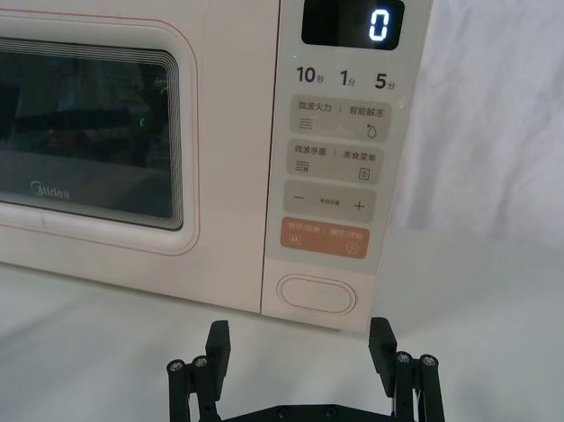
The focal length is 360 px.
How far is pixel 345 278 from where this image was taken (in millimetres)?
249

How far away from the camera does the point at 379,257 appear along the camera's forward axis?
23.8 cm

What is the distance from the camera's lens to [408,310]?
12.54 inches

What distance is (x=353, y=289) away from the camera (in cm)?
25.1

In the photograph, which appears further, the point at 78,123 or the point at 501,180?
the point at 501,180

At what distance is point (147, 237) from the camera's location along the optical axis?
0.896 ft

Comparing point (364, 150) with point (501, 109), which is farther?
point (501, 109)

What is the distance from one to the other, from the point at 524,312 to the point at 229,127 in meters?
0.318

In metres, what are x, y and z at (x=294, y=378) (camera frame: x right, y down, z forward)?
(0.009, 0.114, 0.240)

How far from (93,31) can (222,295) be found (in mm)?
202

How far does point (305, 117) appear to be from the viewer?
213mm

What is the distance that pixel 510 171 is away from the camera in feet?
1.657

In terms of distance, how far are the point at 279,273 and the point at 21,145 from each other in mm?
221

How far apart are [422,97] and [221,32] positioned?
37.0cm

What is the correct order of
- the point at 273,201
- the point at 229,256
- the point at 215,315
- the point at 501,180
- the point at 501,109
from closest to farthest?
1. the point at 273,201
2. the point at 229,256
3. the point at 215,315
4. the point at 501,109
5. the point at 501,180

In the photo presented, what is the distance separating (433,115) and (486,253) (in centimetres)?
20.2

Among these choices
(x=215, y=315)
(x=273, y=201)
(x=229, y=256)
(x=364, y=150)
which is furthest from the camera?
(x=215, y=315)

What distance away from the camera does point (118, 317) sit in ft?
0.911

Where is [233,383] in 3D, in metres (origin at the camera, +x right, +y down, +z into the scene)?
(-0.032, 0.114, 0.231)

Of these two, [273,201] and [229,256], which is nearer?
[273,201]

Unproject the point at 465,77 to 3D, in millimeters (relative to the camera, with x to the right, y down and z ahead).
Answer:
(247, -180, 473)

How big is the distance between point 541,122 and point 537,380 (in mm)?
368

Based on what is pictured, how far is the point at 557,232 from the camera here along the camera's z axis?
0.520 meters
